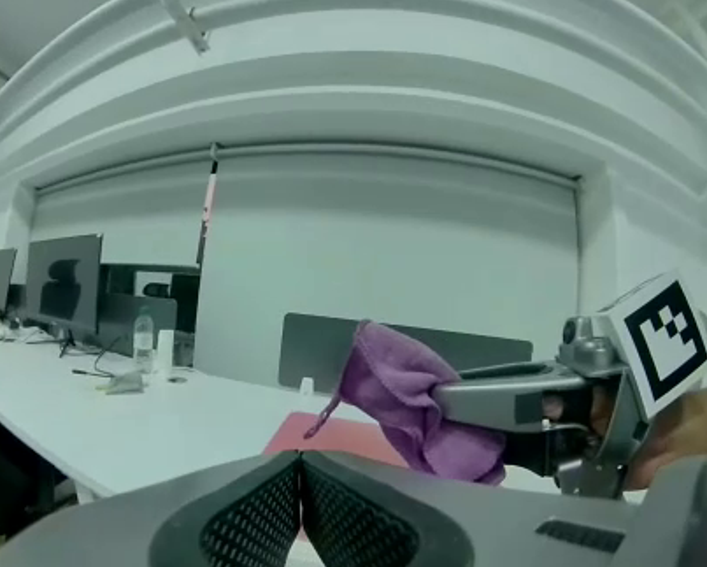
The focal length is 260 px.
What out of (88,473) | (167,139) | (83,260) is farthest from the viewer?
(167,139)

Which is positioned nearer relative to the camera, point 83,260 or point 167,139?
point 83,260

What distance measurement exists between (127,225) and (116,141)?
45.7 cm

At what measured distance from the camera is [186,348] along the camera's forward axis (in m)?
1.062

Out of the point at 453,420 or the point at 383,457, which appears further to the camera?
the point at 383,457

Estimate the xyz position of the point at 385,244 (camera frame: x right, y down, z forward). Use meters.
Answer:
(0.129, -0.157, 1.099)

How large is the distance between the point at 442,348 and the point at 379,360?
66.6cm

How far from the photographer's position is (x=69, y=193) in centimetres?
115.3

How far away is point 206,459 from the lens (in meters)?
0.334

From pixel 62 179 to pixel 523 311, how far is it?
2.781 metres

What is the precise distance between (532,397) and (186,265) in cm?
129.4

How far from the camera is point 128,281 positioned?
109.6cm

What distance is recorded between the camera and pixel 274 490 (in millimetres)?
71

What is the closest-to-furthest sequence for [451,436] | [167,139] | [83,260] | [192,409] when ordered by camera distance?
[451,436]
[192,409]
[83,260]
[167,139]

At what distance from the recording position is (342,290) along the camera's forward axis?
1075mm

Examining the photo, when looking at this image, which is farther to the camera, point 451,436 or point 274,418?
point 274,418

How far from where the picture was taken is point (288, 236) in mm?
1103

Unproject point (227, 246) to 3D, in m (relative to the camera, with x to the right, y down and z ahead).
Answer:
(-0.555, -0.178, 1.097)

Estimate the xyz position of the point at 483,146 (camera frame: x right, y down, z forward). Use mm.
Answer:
(567, -588, 1087)

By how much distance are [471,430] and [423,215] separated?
3.429ft

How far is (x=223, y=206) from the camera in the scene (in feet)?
3.682

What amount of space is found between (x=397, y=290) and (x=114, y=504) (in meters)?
1.065

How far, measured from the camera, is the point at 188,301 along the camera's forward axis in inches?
43.13
